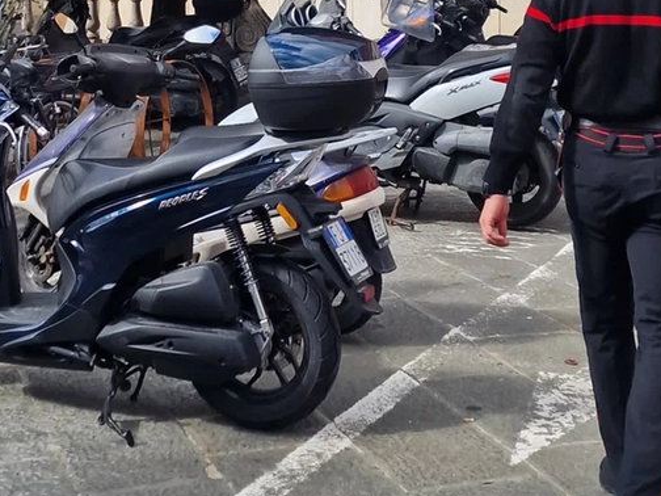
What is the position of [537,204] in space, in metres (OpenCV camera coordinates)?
(1.01, -0.22, 8.82)

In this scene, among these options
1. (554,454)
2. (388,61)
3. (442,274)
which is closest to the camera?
(554,454)

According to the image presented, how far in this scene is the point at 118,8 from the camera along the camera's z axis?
53.3 feet

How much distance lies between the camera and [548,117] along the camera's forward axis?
904 cm

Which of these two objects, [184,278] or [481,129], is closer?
[184,278]

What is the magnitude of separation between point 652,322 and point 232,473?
1.37 metres

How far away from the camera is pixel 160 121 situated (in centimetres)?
859

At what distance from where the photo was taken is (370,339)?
657 cm

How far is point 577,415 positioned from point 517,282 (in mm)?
2060

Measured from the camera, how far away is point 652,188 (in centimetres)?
416

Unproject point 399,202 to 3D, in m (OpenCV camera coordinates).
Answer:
(0.35, -0.23, 9.17)

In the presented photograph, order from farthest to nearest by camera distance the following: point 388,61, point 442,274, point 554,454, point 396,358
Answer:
point 388,61
point 442,274
point 396,358
point 554,454

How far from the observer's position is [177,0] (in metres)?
13.0

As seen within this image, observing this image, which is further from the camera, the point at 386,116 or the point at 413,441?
the point at 386,116

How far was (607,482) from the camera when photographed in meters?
4.83

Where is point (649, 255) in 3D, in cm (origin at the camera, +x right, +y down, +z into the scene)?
(74, 2, 420)

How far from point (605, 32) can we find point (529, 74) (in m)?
0.20

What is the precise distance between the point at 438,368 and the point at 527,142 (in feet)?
6.59

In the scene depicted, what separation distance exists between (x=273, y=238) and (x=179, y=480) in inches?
30.8

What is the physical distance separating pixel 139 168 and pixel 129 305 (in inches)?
16.3

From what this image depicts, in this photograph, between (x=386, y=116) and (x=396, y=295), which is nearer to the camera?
(x=396, y=295)

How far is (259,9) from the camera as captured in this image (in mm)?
14029

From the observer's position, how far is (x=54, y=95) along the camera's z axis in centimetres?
694
